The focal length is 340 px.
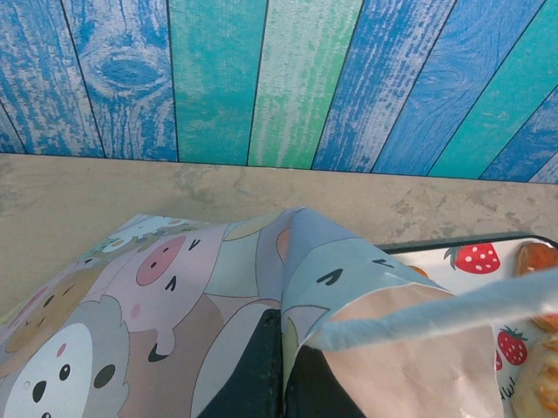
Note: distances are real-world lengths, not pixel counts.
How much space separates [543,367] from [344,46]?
0.38 m

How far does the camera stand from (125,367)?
0.449 feet

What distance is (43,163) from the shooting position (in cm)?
41.2

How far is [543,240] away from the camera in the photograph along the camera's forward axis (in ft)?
1.49

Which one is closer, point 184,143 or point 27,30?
point 27,30

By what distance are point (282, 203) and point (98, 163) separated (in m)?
0.24

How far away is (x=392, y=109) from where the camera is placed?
0.44 metres

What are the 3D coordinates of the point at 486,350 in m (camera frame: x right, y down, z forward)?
(0.070, 0.048, 0.114)

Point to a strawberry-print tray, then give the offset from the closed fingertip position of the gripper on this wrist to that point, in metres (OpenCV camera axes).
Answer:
(471, 262), offset (0.238, 0.034, 0.328)

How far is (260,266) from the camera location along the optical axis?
0.14 metres

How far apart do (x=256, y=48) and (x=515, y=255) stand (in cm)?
41.3

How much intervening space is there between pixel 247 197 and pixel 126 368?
1.010ft

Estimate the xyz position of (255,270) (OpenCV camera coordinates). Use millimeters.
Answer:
(-11, 25, 142)

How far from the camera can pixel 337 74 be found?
395 millimetres

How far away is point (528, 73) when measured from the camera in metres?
0.41

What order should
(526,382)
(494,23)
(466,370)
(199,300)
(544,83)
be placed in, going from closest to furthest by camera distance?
1. (466,370)
2. (199,300)
3. (526,382)
4. (494,23)
5. (544,83)

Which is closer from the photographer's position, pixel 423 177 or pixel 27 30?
pixel 27 30

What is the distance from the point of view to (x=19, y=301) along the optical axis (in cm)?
31.2
